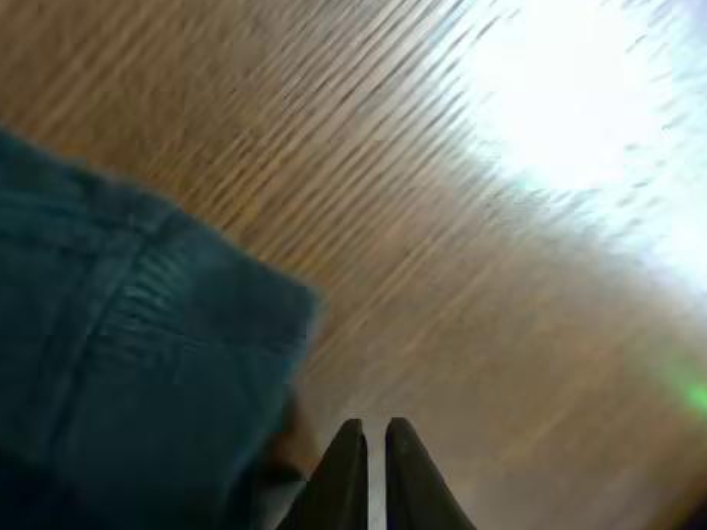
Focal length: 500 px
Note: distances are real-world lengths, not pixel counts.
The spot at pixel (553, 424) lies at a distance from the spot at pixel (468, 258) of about 3 inches.
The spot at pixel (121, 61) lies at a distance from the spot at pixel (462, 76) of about 2 inches.
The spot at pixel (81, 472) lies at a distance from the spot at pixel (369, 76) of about 4 inches.
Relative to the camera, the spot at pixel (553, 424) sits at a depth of 6 inches.
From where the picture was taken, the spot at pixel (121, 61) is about 3 inches away.
